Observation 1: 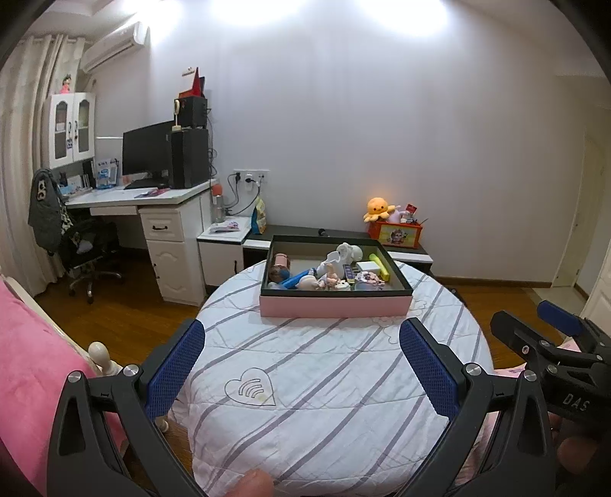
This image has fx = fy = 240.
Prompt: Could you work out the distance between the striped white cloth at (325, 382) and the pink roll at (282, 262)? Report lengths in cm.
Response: Roughly 27 cm.

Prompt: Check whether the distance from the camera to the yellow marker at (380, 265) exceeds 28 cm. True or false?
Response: True.

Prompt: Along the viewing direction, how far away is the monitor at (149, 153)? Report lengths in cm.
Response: Looks like 133 cm.

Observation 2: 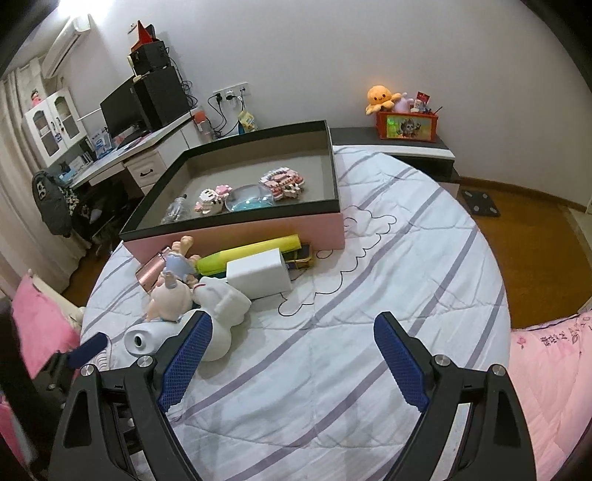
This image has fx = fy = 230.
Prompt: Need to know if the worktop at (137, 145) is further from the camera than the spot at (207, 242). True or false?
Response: True.

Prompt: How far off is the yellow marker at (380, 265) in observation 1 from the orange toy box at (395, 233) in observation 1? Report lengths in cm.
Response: About 97 cm apart.

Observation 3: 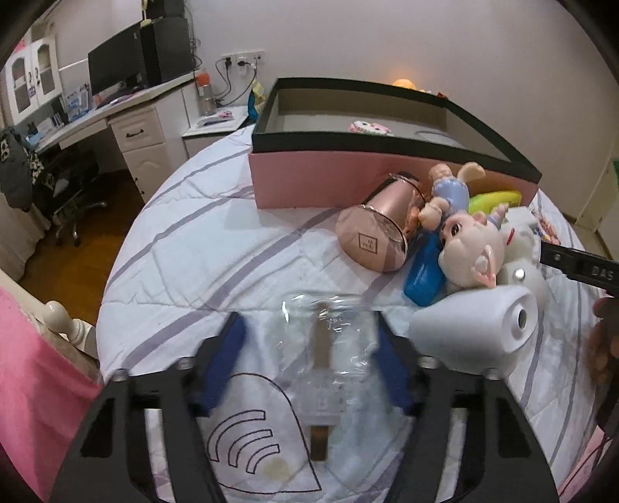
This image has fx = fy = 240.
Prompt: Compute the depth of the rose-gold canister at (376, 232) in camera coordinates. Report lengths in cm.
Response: It's about 12 cm away.

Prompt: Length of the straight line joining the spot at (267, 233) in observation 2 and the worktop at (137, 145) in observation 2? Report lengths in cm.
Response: It's about 121 cm.

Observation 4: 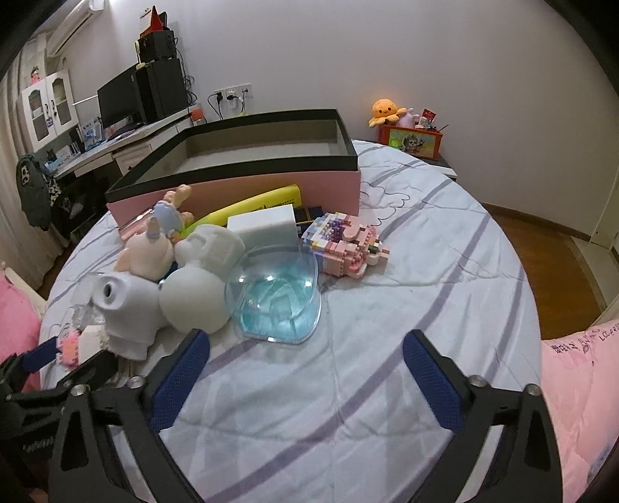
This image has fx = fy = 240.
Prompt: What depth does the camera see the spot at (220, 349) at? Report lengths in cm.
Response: It's roughly 13 cm from the lens.

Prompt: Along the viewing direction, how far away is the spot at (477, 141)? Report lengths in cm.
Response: About 105 cm.

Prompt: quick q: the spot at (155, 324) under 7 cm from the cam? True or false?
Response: False.

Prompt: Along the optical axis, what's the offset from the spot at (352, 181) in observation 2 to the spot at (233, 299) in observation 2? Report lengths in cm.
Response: Roughly -12 cm.

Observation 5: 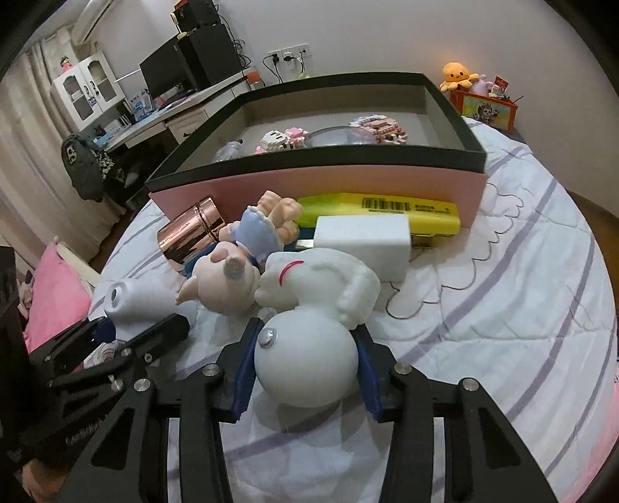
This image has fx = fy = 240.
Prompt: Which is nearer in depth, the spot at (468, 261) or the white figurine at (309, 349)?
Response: the white figurine at (309, 349)

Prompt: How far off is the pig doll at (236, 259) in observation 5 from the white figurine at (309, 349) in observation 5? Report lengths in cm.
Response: Approximately 6 cm.

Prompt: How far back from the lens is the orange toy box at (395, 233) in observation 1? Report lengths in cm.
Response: 140 cm or so.

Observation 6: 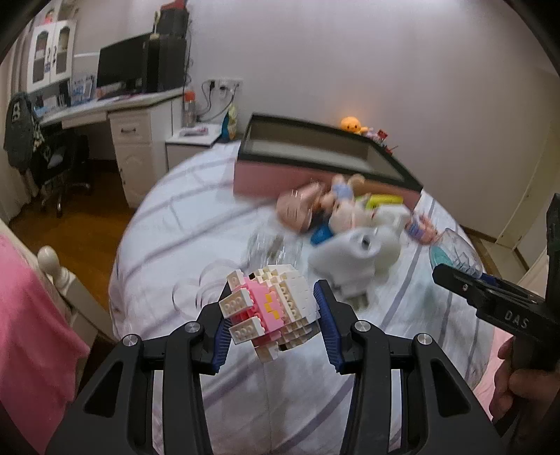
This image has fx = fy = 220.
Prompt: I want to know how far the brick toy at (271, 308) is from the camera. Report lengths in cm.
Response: 9 cm.

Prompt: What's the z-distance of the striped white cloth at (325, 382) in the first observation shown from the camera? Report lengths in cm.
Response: Close to 28 cm.

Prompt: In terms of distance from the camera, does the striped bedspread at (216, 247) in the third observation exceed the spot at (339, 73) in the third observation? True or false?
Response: False.

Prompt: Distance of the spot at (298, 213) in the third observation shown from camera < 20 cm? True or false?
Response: True.

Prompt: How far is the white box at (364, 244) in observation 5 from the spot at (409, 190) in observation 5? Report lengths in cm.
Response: Around 5 cm, point to point.

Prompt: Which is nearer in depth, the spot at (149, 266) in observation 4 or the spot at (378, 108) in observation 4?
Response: The spot at (149, 266) in observation 4 is in front.

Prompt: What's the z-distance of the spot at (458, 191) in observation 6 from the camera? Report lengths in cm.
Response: Roughly 150 cm.

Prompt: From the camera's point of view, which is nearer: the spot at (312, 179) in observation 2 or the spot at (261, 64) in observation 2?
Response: Pretty sure it's the spot at (312, 179) in observation 2.

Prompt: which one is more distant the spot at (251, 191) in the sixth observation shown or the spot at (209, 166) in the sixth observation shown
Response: The spot at (209, 166) in the sixth observation shown, it's more distant.

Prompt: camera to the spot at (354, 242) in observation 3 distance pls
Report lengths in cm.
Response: The depth is 13 cm.

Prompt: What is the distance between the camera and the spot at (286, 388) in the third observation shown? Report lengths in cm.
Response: Maybe 9 cm.

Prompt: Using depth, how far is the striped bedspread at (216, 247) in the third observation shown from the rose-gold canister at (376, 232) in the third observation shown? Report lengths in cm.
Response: They're about 10 cm apart.

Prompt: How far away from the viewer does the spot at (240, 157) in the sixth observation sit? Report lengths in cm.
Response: The depth is 24 cm.

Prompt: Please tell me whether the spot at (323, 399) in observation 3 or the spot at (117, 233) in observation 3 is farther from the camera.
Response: The spot at (117, 233) in observation 3 is further away.

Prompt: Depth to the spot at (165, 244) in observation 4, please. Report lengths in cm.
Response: Depth: 14 cm.

